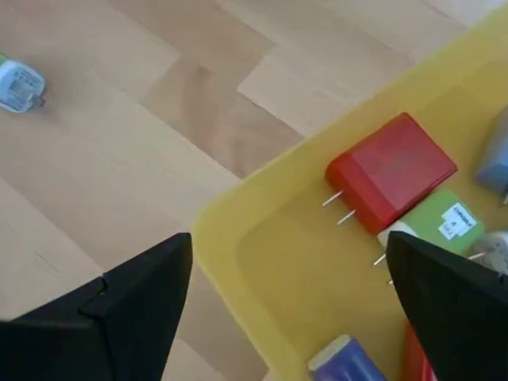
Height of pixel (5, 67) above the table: 30 mm
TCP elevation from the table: 95 mm
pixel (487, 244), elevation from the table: 20 mm
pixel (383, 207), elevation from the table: 30 mm
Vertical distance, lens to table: 205 mm
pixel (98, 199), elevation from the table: 0 mm
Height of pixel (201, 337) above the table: 0 mm
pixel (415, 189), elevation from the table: 30 mm
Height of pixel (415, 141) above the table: 30 mm
